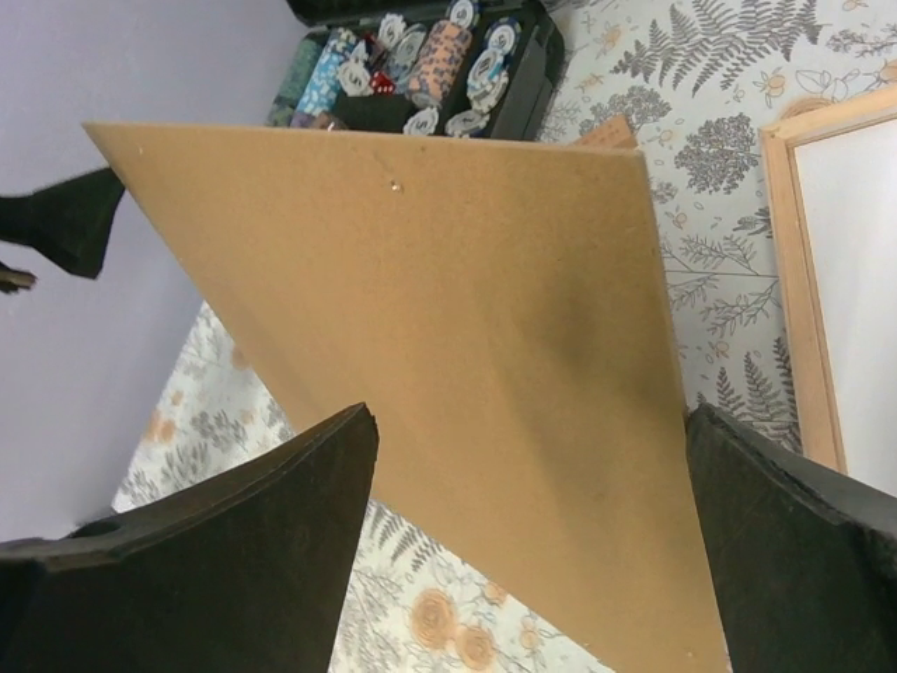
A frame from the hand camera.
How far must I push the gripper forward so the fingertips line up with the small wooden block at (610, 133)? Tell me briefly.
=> 33.5 centimeters forward.
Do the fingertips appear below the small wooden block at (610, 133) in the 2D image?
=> Yes.
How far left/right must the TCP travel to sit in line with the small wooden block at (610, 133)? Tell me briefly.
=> 6.1 centimeters to the right or so.
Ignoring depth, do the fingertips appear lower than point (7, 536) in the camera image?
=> No.
